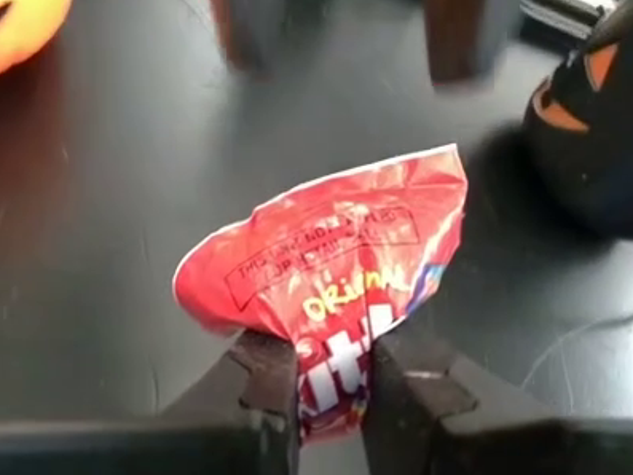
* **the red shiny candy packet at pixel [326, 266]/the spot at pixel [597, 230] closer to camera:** the red shiny candy packet at pixel [326, 266]
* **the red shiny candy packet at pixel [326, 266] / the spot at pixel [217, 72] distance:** 0.261 m
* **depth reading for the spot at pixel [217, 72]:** 0.318 m
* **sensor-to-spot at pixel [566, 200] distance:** 0.388 m
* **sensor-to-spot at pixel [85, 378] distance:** 0.209 m
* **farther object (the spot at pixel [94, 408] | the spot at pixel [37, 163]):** the spot at pixel [37, 163]
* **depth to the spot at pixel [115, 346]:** 0.220 m
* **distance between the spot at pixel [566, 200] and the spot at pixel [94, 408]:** 0.339 m
